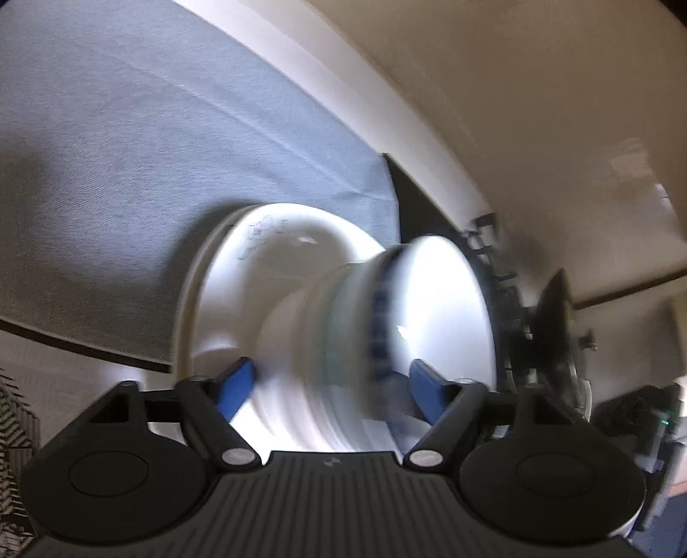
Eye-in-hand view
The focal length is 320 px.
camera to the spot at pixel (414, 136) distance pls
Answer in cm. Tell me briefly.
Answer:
Somewhere near 42.7 centimetres.
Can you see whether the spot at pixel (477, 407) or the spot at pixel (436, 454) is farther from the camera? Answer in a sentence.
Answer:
The farther one is the spot at pixel (477, 407).
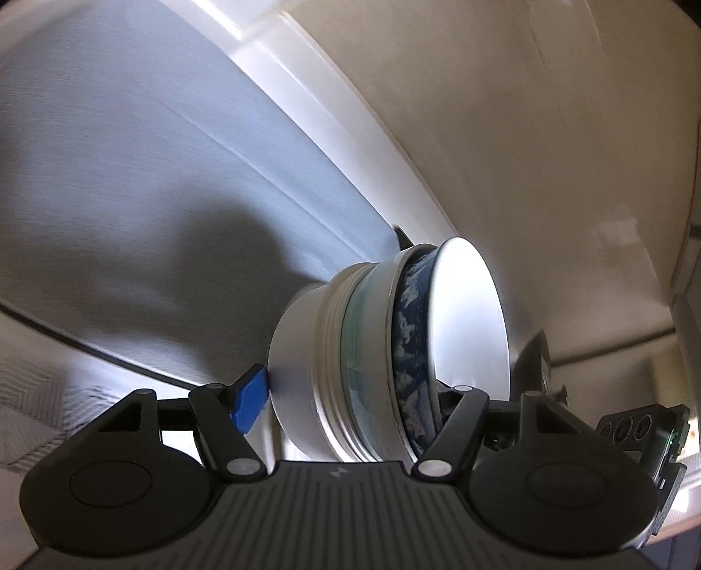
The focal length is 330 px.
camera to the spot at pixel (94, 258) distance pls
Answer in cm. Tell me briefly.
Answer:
Somewhere near 11.3 centimetres.
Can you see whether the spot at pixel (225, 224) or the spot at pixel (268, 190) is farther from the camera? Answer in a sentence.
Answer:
The farther one is the spot at pixel (268, 190).
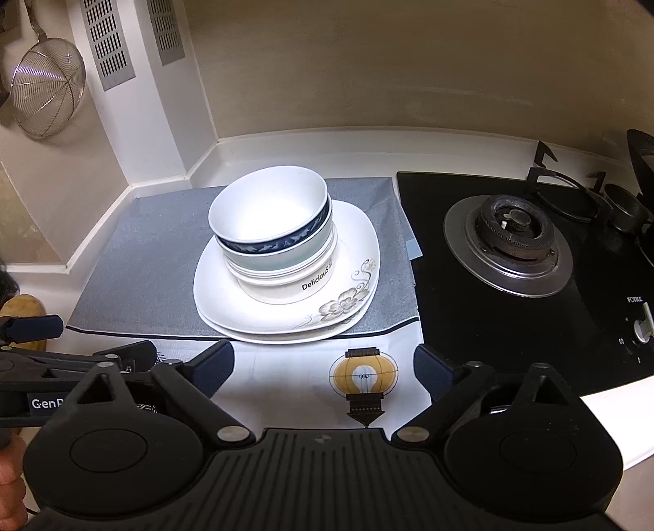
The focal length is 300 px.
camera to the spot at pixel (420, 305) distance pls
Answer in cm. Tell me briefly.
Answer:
Somewhere near 32.2 centimetres.
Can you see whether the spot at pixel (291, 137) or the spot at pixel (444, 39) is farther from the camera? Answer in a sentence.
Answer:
The farther one is the spot at pixel (291, 137).
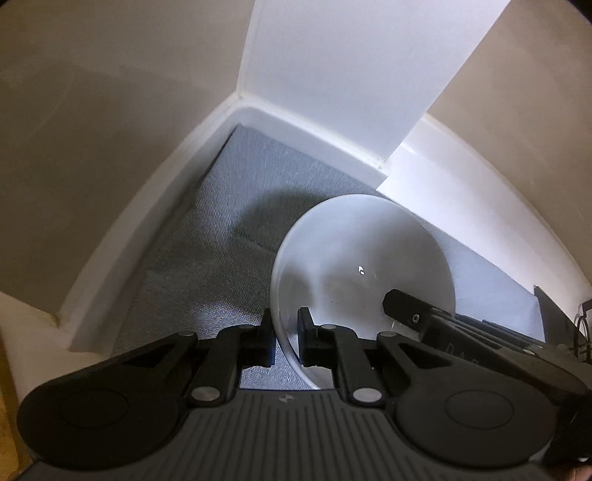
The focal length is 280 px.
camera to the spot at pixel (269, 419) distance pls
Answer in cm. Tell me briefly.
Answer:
Somewhere near 5.2 centimetres.
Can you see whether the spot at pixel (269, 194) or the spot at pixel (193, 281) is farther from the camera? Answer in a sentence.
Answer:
The farther one is the spot at pixel (269, 194).
